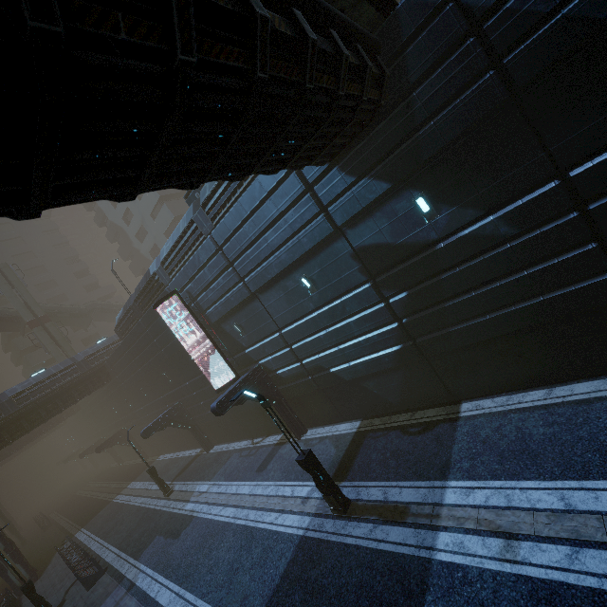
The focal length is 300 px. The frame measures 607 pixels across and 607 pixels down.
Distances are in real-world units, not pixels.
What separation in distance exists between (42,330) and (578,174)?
50.0m

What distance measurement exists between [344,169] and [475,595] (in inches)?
457

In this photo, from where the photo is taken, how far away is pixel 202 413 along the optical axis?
2472 centimetres

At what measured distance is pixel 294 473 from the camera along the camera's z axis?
14703 millimetres

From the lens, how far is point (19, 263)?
5116cm

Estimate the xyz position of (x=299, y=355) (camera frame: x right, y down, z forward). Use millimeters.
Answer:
(-217, 2624, 15406)

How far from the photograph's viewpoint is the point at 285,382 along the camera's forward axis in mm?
16953

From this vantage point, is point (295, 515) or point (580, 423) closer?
point (580, 423)

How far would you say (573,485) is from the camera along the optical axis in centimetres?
711

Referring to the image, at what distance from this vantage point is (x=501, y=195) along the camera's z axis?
28.0ft

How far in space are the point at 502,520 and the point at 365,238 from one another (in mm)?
8897

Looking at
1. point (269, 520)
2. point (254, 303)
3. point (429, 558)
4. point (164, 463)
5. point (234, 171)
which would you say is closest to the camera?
point (234, 171)

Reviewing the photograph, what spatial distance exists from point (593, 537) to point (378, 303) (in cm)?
805

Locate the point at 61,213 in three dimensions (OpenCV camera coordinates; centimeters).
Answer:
(-6268, -2318, 7850)

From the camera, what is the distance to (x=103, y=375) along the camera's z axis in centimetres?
3106

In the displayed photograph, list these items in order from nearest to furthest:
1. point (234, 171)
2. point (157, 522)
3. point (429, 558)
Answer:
point (234, 171) → point (429, 558) → point (157, 522)

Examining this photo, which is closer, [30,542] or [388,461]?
[388,461]

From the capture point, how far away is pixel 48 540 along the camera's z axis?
1268 inches

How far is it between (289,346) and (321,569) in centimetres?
888

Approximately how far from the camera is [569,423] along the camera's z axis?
848 centimetres

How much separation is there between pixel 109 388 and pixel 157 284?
21.3 m

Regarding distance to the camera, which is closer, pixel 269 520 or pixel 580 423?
pixel 580 423

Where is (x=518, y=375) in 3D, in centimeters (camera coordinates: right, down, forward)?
(738, 246, 1042)
